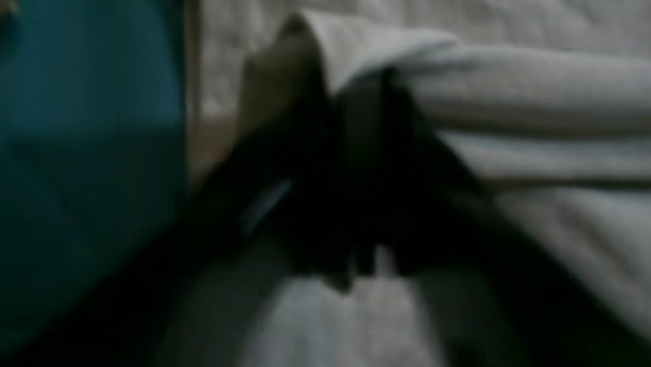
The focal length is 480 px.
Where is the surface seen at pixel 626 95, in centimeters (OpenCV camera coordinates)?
(9.5, -2.8, 14.5)

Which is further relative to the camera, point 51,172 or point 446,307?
point 51,172

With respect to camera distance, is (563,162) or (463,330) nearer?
(463,330)

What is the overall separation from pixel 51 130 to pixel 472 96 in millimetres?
122

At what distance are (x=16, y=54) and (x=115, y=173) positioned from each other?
0.046 meters

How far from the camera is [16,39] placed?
0.470 feet

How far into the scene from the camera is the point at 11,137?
5.56 inches

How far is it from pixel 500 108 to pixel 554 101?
0.018 m

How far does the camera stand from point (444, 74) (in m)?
0.135

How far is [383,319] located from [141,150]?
0.084 m

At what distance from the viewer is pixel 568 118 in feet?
0.471

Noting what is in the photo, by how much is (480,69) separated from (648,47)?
0.232 feet

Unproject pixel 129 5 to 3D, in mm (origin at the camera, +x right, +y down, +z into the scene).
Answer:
(-59, -54, 147)

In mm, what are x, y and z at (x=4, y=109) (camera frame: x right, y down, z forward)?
(-92, -21, 142)

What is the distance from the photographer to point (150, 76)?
14.5 cm

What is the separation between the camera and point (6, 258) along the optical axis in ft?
0.454

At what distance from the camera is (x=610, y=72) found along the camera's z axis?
146mm

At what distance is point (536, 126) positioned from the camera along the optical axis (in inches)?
5.64

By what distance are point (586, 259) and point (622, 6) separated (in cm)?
9.0

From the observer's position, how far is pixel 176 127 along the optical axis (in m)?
0.145
